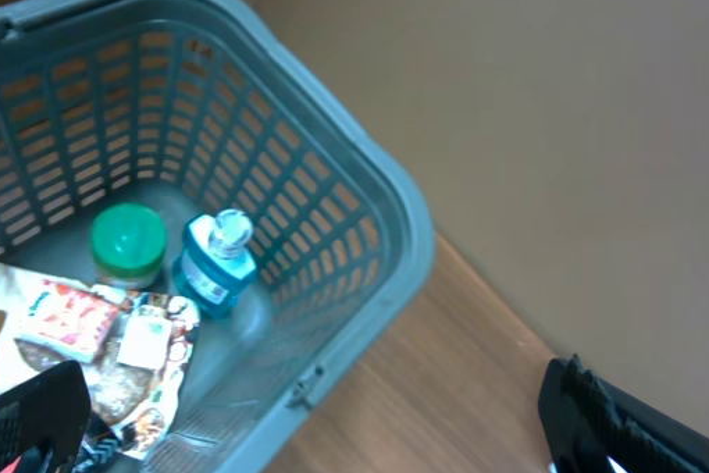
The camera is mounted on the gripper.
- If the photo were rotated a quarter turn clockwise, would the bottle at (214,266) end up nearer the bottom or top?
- Top.
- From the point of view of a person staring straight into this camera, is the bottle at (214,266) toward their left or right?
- Right.
